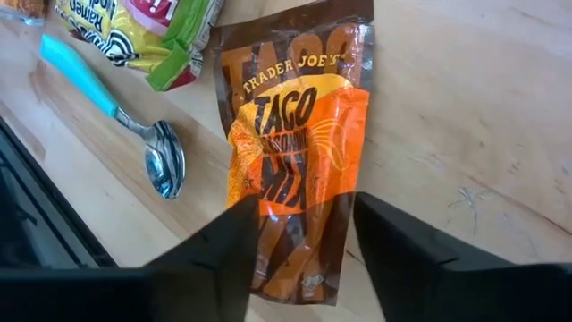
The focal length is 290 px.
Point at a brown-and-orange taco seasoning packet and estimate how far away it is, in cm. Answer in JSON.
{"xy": [295, 153], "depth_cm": 10.5}
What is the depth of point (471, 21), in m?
0.099
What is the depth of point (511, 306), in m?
0.042
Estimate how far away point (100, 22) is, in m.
0.140
